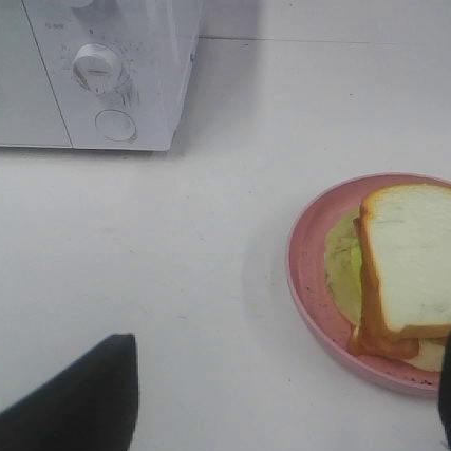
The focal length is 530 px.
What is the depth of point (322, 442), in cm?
35.0
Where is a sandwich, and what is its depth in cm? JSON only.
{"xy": [418, 269], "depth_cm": 38.0}
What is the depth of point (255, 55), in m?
0.67
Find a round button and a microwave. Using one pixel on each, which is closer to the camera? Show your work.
Round button: at (115, 126), depth: about 49.2 cm
Microwave: at (90, 74), depth: about 43.3 cm
Compare the depths: 43.3 < 49.2
Answer: microwave
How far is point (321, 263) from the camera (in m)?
0.43
